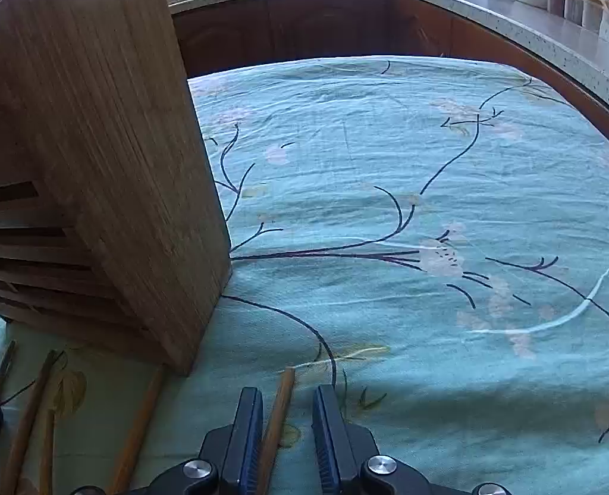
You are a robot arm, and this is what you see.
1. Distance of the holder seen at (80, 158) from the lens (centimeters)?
7.3 cm.
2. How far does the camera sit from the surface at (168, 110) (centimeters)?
10.1 cm.
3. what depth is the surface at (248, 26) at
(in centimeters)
96.1 cm.
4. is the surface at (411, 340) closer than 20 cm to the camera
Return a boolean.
True
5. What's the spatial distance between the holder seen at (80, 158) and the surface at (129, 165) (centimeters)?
1.7 cm.
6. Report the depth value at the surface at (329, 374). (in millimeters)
126 mm.
